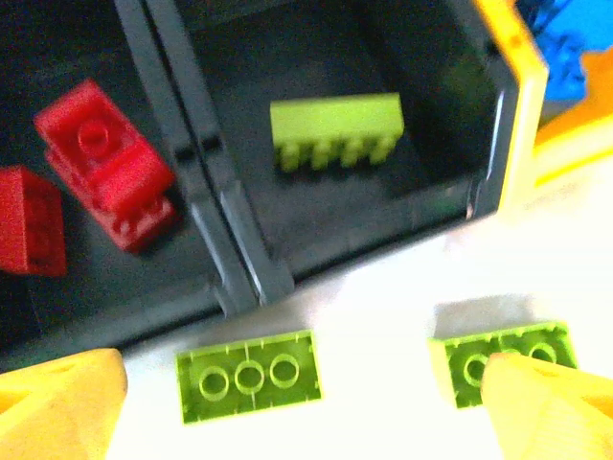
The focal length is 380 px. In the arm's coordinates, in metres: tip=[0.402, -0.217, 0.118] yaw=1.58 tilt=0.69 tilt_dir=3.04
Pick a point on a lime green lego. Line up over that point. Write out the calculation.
Lime green lego: pixel (348, 128)
Going straight down, the gripper lands at: (287, 348)
Error right in the image ≈ 0.027 m
Error up in the image ≈ 0.102 m
Image right, in the arm's axes = (cos(yaw), sin(yaw)) = (cos(1.58), sin(1.58)) = (-0.009, 1.000)
Image up, in the arm's axes = (-sin(yaw), cos(yaw)) = (-1.000, -0.009)
Move = error right × image right + error up × image up = 0.027 × (-0.009, 1.000) + 0.102 × (-1.000, -0.009) = (-0.102, 0.026) m
New position = tip + move = (0.402, -0.217) + (-0.102, 0.026) = (0.300, -0.191) m
Distance to move = √((-0.102)² + 0.026²) = 0.105 m
Already lined up (within 0.02 m)? 0.105 ≥ 0.02, so no
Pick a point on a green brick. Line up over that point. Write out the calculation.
Green brick: pixel (264, 373)
Going straight down, the gripper lands at: (287, 348)
Error right in the image ≈ -0.010 m
Error up in the image ≈ -0.011 m
Image right, in the arm's axes = (cos(yaw), sin(yaw)) = (cos(1.58), sin(1.58)) = (-0.009, 1.000)
Image up, in the arm's axes = (-sin(yaw), cos(yaw)) = (-1.000, -0.009)
Move = error right × image right + error up × image up = -0.010 × (-0.009, 1.000) + (-0.011) × (-1.000, -0.009) = (0.011, -0.010) m
New position = tip + move = (0.402, -0.217) + (0.011, -0.010) = (0.413, -0.227) m
Distance to move = √(0.011² + (-0.010)²) = 0.015 m
Already lined up (within 0.02 m)? 0.015 < 0.02, so yes
